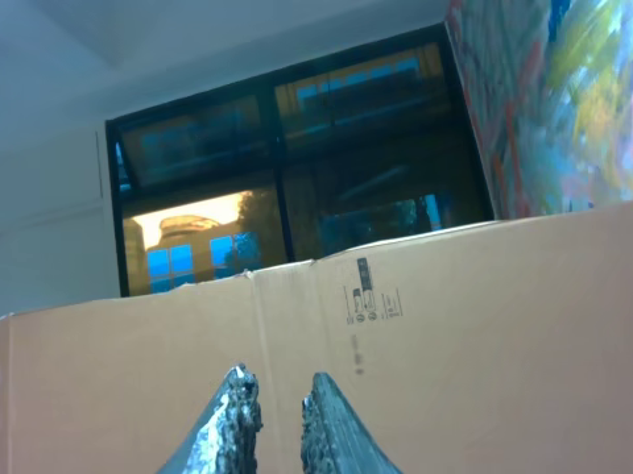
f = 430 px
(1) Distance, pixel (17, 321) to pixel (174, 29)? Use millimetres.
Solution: approximately 2159 millimetres
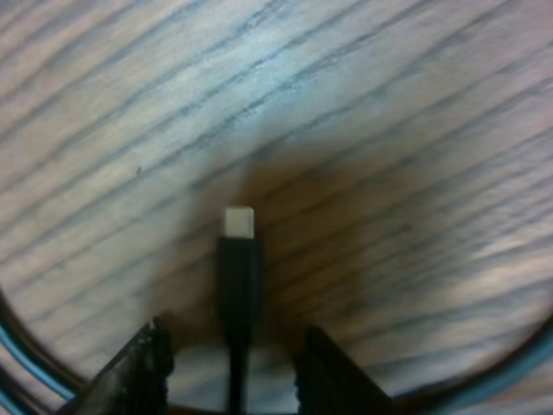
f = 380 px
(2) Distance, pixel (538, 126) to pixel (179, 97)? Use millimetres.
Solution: approximately 86 millimetres
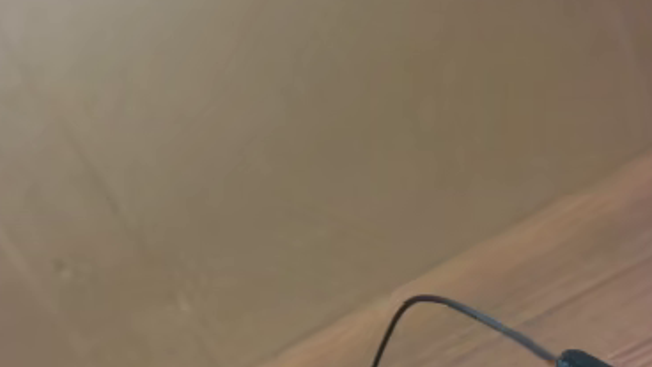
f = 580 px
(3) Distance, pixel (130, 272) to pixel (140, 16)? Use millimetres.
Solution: approximately 296 millimetres
